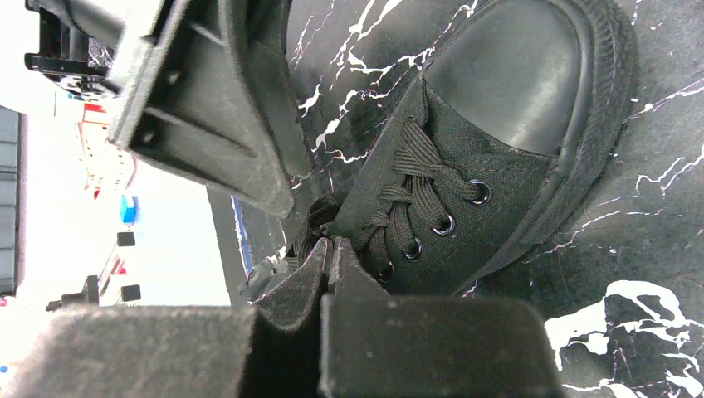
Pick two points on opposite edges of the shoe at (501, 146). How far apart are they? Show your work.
Real span: about 8.0 cm
Opposite edges: (411, 83), (579, 201)
Span in the image = sqrt((579 - 411)^2 + (201 - 83)^2) = 205 px
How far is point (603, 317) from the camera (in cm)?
13.4
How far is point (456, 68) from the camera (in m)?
0.14
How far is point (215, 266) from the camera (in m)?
0.40
